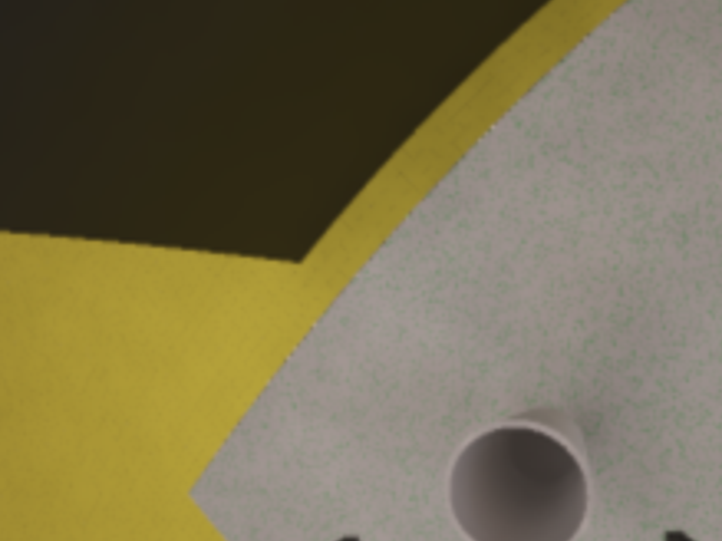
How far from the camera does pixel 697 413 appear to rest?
0.956 ft

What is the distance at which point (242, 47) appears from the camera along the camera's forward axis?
2.062 ft

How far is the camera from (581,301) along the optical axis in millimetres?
326

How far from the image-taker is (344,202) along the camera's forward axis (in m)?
1.076

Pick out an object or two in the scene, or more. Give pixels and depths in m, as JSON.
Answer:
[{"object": "cup", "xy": [522, 486], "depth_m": 0.316}]

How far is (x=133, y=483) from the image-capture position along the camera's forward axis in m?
1.321

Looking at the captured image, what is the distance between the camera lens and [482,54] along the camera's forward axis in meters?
0.982

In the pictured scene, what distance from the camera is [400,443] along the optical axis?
370mm

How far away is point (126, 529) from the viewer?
1.336 meters

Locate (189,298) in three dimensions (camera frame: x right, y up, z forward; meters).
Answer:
(-0.377, -0.050, 1.251)
